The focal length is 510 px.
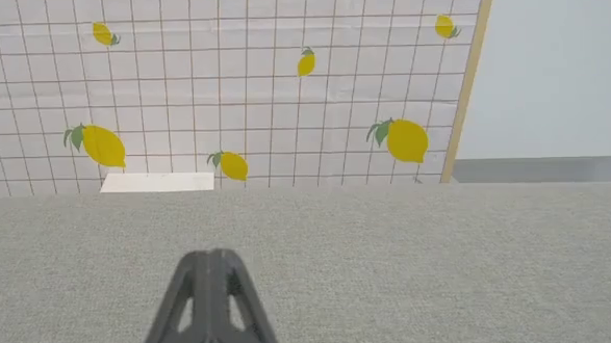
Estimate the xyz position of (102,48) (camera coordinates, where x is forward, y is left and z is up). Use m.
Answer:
(0.857, 0.349, 0.219)

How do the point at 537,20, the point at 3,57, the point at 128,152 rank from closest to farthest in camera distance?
the point at 3,57
the point at 128,152
the point at 537,20

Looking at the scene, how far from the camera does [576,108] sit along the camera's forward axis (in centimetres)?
128.5

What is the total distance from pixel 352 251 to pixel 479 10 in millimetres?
689

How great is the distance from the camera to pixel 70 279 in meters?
0.338

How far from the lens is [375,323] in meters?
0.323

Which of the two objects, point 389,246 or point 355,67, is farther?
point 355,67

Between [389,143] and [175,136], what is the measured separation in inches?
16.08

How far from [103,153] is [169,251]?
638 mm

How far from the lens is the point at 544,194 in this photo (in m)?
0.514

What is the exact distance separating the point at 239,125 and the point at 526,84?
25.73 inches

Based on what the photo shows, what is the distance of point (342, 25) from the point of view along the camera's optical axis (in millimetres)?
922

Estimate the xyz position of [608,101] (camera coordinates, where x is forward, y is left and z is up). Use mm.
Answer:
(1290, -653, 148)

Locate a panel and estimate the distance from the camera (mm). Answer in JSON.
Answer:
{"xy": [150, 29], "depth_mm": 862}

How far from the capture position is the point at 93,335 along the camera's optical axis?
0.953 feet

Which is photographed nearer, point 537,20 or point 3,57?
point 3,57

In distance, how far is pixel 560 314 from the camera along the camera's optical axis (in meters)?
0.349

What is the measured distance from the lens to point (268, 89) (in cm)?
94.6
